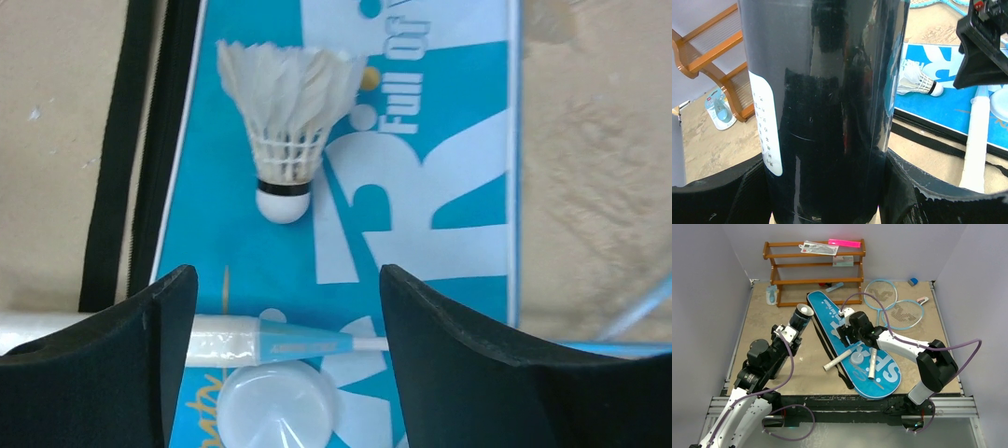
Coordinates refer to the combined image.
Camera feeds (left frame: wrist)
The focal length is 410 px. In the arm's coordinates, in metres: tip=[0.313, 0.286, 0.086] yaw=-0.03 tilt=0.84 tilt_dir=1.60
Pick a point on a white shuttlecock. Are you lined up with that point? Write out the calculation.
White shuttlecock: pixel (289, 121)
Spot straight below the gripper: (297, 251)
Gap right in the image ≈ -0.001 m
Gap up in the image ≈ 0.059 m
Image right, in the arm's axes = (cos(yaw), sin(yaw)) = (cos(-0.03), sin(-0.03)) = (1.000, -0.030)
Image up, in the arm's axes = (-sin(yaw), cos(yaw)) = (0.030, 1.000)
Move = gap right × image right + gap up × image up = -0.001 × (1.000, -0.030) + 0.059 × (0.030, 1.000) = (0.001, 0.059) m
Goal = tip + move = (0.313, 0.286) + (0.001, 0.059) = (0.314, 0.345) m
Distance to move = √(0.001² + 0.059²) = 0.059 m
Lined up (within 0.02 m)? 0.059 ≥ 0.02, so no
